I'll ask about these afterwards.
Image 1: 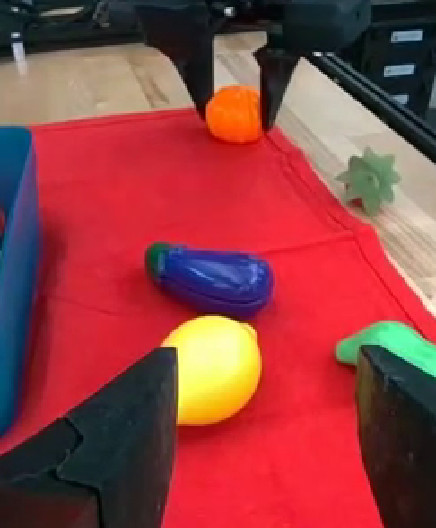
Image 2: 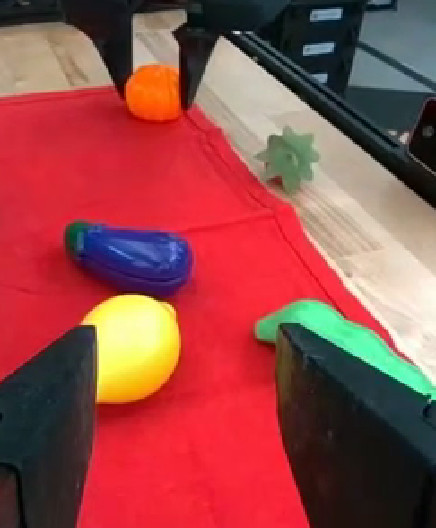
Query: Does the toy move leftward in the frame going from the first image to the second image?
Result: Yes
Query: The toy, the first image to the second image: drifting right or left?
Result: Left
